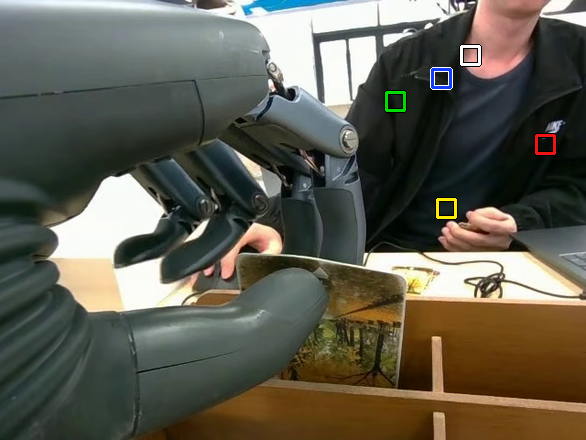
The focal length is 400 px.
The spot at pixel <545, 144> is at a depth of 27 inches.
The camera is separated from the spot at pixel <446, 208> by 31 inches.
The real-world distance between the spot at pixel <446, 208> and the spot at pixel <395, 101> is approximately 9 inches.
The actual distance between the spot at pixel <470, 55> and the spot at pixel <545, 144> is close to 9 inches.
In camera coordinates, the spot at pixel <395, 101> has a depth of 30 inches.
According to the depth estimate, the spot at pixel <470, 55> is 28 inches from the camera.
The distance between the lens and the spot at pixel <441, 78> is 28 inches.
